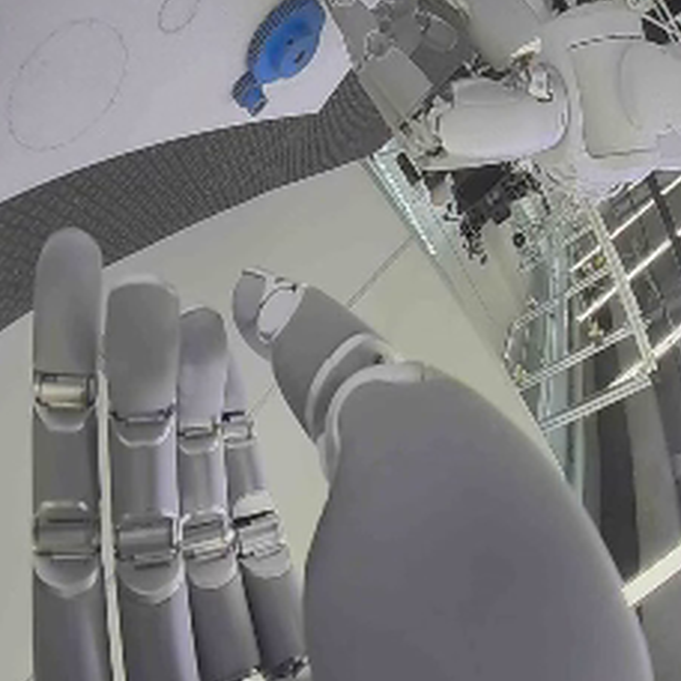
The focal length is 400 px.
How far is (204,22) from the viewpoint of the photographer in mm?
200

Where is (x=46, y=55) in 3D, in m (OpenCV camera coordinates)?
(-0.124, -0.105, 0.135)

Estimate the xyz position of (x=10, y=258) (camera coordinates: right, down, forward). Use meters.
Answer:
(-0.208, -0.052, 0.207)

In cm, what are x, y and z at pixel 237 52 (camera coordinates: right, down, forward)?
(-6.7, -15.7, 24.7)

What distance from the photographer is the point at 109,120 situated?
0.20m

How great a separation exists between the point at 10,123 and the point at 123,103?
70 mm

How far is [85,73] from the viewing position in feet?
0.53

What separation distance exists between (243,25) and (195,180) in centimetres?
15.1

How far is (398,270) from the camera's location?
1.38m

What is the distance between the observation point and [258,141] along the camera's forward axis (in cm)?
39.3

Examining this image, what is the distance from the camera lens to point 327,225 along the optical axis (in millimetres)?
1259

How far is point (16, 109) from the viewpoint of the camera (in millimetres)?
141

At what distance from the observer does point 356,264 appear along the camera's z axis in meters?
1.31

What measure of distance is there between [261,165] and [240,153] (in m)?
0.07

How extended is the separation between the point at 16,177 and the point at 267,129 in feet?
0.83

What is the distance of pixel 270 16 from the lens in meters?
0.24
